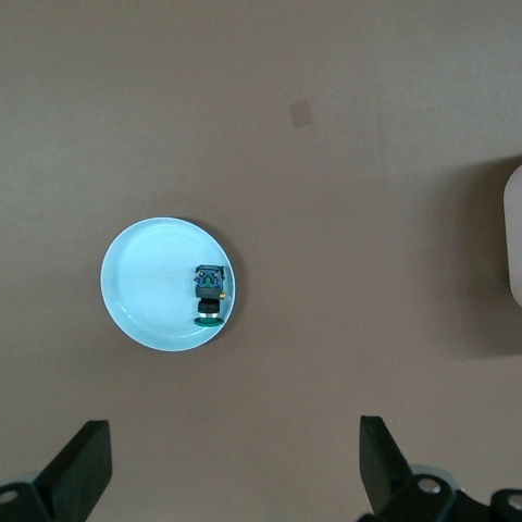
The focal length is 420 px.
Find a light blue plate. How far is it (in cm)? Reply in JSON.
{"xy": [153, 258], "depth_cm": 57.6}
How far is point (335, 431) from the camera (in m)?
0.599
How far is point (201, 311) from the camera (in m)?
0.555
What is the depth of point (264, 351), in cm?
58.7
